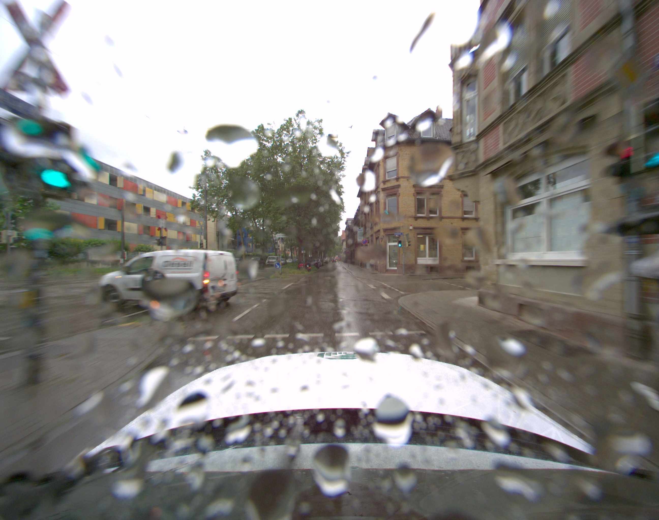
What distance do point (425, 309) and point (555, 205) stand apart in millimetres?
3681

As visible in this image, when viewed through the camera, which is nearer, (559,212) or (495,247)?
(559,212)

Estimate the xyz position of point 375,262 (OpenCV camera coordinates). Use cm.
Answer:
(422, 42, 2523)

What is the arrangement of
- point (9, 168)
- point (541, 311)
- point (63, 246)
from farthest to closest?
point (63, 246) > point (541, 311) > point (9, 168)

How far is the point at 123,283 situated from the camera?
760 cm

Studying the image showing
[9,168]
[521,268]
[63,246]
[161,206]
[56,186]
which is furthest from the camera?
[63,246]

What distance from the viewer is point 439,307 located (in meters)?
6.96

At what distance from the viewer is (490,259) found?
255 inches

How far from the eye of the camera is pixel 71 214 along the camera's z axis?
25797 mm

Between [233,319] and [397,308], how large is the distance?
200 inches

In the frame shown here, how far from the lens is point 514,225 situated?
6150mm

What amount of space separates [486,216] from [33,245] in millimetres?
30375

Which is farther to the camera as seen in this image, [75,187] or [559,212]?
[559,212]

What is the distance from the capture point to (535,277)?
5005 mm

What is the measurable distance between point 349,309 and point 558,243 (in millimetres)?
4982

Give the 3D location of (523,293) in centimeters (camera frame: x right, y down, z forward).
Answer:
(408, 74, 532)

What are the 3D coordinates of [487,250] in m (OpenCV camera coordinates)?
(4.08, -0.21, 6.57)

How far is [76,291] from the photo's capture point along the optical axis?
33.9ft

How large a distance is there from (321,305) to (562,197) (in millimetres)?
6245

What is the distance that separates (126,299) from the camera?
25.4ft

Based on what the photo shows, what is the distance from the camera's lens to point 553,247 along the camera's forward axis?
5.00 meters

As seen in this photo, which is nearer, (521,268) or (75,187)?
(75,187)

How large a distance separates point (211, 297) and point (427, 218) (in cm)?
1866
